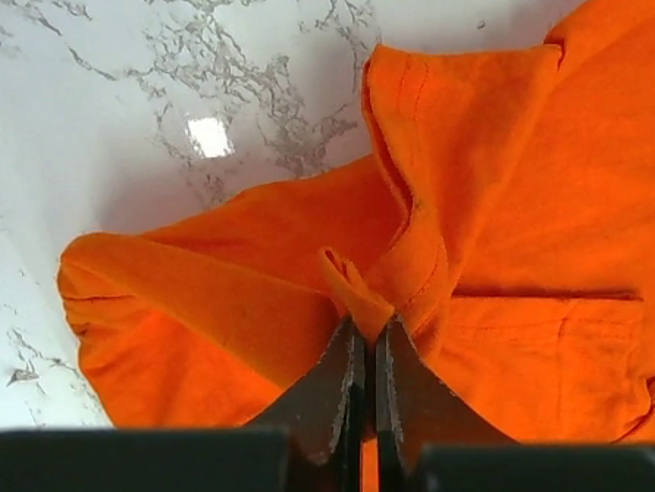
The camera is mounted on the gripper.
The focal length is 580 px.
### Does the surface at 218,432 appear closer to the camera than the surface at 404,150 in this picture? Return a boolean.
True

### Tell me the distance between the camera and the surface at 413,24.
Close to 20.8 cm.

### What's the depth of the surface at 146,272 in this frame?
I'd say 20.1 cm.

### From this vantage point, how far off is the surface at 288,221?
Roughly 21.7 cm.

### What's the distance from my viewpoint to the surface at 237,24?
About 20.8 cm.

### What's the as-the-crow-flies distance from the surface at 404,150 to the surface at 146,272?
Just about 9.8 cm.

